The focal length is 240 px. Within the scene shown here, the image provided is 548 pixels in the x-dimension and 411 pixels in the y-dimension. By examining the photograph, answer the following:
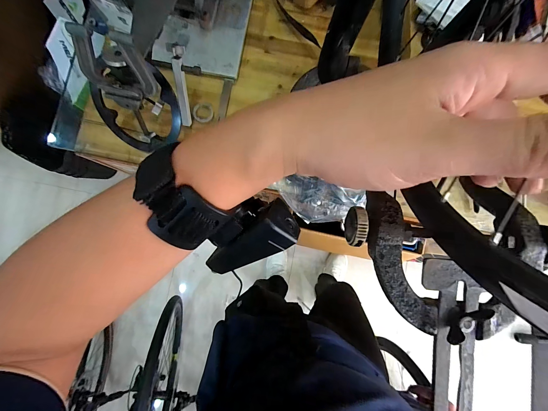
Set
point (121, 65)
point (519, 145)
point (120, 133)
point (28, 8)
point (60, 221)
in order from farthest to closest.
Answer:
1. point (28, 8)
2. point (120, 133)
3. point (121, 65)
4. point (60, 221)
5. point (519, 145)

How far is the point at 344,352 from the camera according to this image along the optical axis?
0.376 m

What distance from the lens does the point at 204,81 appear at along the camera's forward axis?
53.8 centimetres

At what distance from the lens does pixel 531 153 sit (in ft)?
0.269

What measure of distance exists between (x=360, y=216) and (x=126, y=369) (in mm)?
1530

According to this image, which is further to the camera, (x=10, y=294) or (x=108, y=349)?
(x=108, y=349)

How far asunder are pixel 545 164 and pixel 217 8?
667 mm

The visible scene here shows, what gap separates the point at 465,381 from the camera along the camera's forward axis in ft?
0.537

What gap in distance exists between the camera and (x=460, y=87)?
0.315ft

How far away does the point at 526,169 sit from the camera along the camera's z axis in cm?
8.4

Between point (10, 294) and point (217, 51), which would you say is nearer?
point (10, 294)

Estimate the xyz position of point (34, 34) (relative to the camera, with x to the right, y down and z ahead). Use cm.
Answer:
(-109.1, -77.9, 111.5)

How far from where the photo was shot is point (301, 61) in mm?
565

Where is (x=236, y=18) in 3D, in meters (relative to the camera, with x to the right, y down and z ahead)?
(-0.084, -0.421, 0.550)

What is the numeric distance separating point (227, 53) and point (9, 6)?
115.6cm

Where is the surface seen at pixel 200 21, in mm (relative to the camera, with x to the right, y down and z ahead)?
(-165, -412, 548)

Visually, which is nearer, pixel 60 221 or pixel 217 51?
pixel 60 221

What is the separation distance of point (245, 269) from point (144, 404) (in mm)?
778

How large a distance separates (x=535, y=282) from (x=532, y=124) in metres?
0.075

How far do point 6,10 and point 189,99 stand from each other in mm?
1128

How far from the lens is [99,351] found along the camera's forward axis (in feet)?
3.774

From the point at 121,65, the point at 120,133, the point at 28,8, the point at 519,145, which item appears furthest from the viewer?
the point at 28,8

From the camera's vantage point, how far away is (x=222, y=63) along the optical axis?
54.1 centimetres
